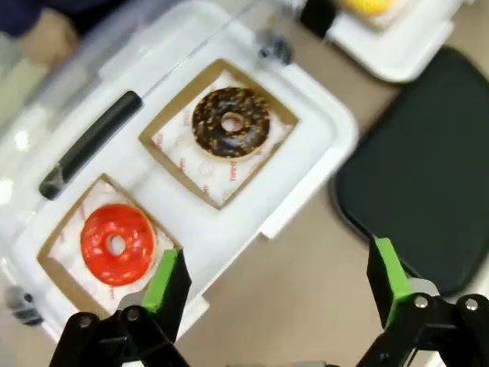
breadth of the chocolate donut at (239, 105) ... 9cm
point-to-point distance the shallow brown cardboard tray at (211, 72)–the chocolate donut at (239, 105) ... 6cm
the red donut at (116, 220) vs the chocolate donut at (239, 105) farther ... the chocolate donut
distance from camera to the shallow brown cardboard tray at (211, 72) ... 41cm
